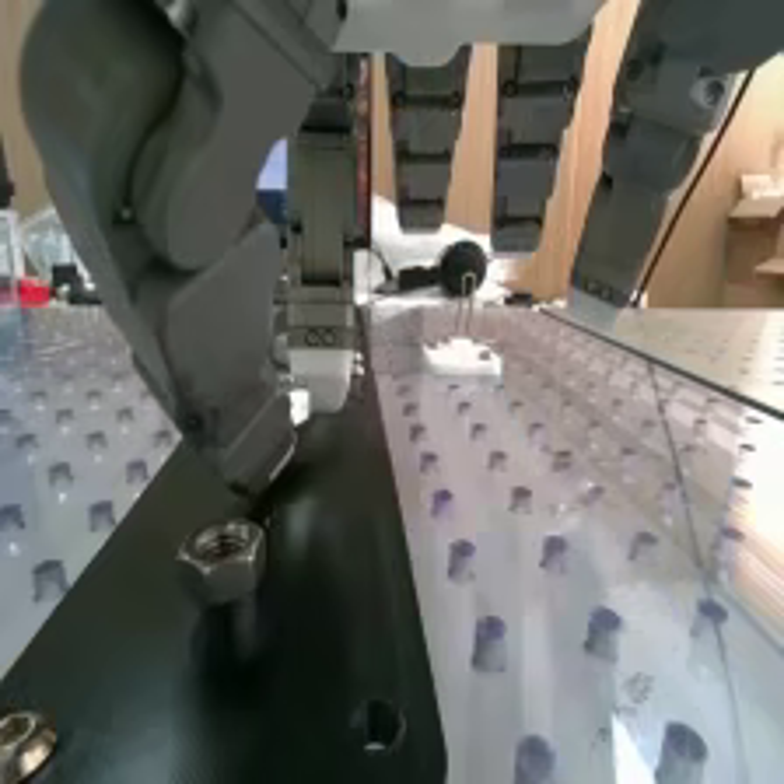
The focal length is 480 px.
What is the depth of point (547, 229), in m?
2.725
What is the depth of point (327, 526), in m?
0.117
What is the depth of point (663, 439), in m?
0.189
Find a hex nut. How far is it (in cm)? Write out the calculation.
Position in the image: (218, 561)
Opposite edges: (180, 561), (264, 561)
Span in pixels = 264 − 180 = 84 px
Actual span ≈ 1.3 cm
Depth = focal length × actual span / span in pixels = 480 × 1.3 / 84 = 7.4 cm
